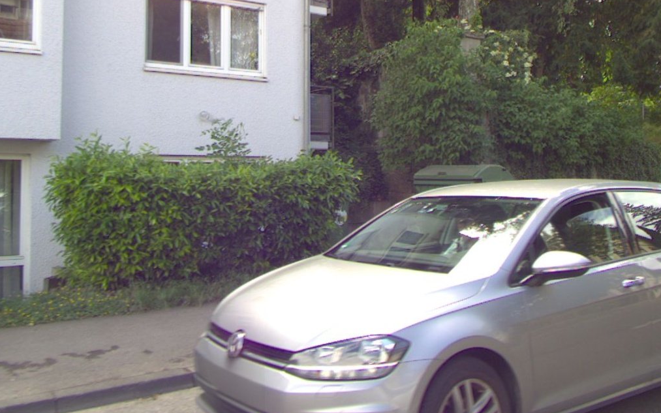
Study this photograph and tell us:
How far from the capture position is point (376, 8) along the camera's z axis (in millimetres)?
16584

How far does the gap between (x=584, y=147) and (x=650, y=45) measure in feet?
8.57

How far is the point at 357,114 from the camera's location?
50.2ft

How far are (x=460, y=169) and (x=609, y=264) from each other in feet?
21.2

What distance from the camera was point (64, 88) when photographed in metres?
8.77

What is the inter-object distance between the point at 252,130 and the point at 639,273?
24.5ft

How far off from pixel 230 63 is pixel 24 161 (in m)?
3.67

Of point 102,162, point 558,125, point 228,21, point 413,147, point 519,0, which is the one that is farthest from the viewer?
point 519,0

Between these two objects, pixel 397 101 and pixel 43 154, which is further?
pixel 397 101

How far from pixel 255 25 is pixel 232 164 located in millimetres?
3937

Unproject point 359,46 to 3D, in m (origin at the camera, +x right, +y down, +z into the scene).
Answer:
(0.65, -3.55, 14.80)

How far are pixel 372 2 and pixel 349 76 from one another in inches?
99.9

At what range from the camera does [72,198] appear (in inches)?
264

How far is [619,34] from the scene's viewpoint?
47.9 feet

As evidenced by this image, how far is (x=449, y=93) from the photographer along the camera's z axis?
11186mm

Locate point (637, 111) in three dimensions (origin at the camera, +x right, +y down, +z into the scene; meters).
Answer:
(7.97, -2.45, 17.74)

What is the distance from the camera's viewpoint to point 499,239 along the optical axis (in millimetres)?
4955

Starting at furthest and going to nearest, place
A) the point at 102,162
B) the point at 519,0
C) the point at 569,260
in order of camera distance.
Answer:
the point at 519,0, the point at 102,162, the point at 569,260

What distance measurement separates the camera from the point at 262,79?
10806 mm

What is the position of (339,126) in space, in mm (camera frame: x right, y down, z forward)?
(190, -1834, 15380)

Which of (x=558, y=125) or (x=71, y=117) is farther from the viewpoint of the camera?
(x=558, y=125)

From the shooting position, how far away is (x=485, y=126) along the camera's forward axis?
12.5 meters

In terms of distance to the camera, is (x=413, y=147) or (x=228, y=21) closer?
(x=228, y=21)
